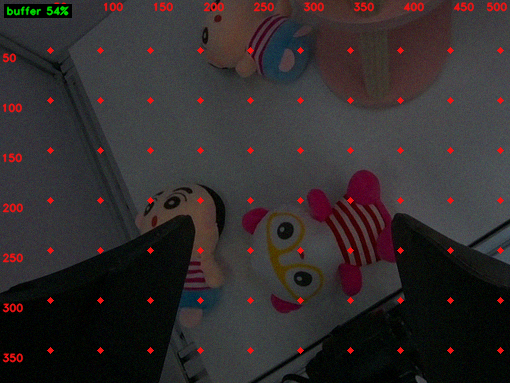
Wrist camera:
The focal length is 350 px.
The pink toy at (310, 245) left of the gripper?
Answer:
no
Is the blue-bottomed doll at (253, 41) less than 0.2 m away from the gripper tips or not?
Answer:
no
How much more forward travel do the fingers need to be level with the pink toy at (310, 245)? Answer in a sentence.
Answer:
Measured along the approach axis, the fingertips are short of the pink toy at (310, 245) by 0.107 m.
